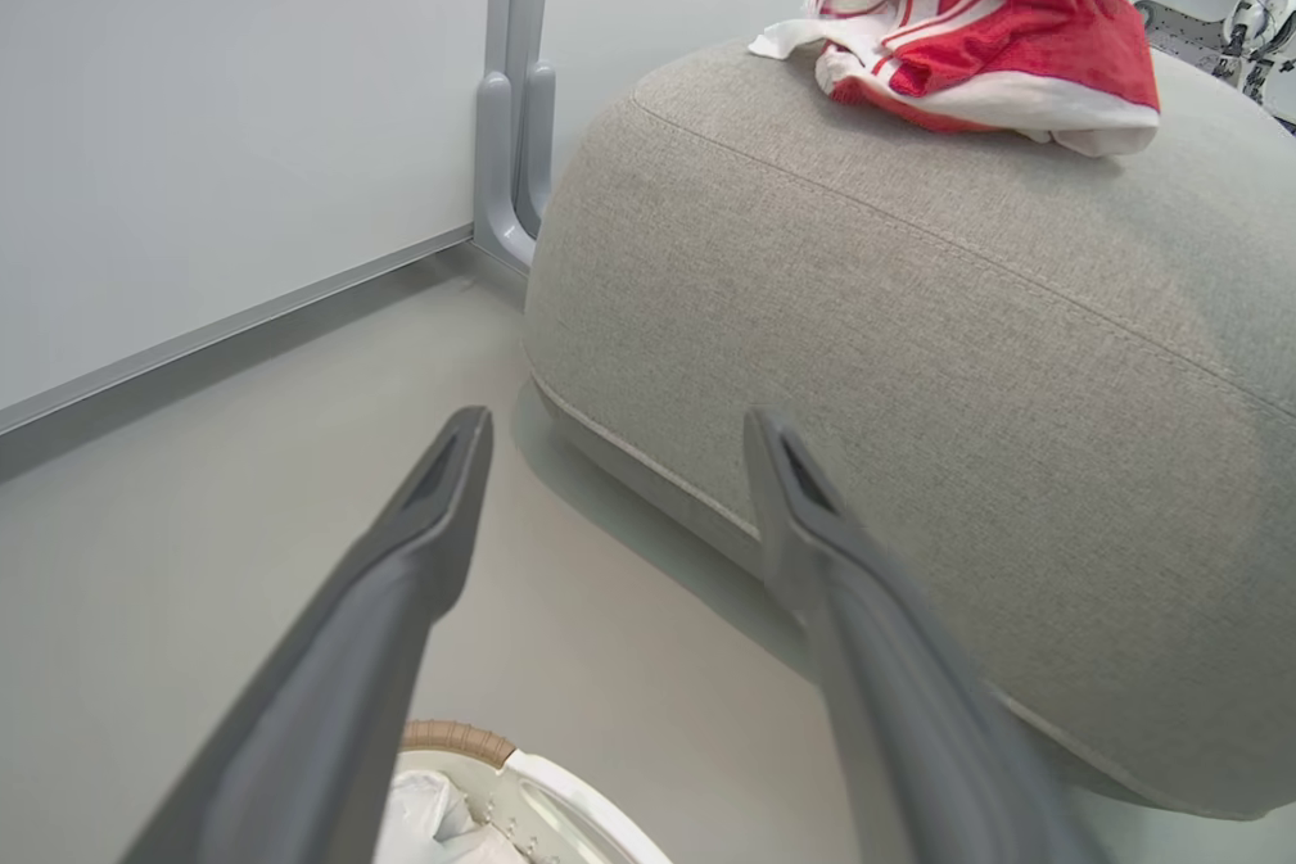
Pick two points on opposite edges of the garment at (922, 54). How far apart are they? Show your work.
Actual size ≈ 20.3 cm
Edge pixels: (758, 54), (1148, 54)
Size in the image = 1148 - 758 = 390 px
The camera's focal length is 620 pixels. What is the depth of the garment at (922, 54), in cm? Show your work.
Distance = focal length × actual size / size in the image = 620 × 20.3 / 390 = 32.3 cm
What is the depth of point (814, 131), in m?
0.34
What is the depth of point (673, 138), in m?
0.36
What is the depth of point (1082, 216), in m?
0.30
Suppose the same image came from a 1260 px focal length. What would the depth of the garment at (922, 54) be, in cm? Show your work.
Distance = focal length × actual size / size in the image = 1260 × 20.3 / 390 = 65.6 cm
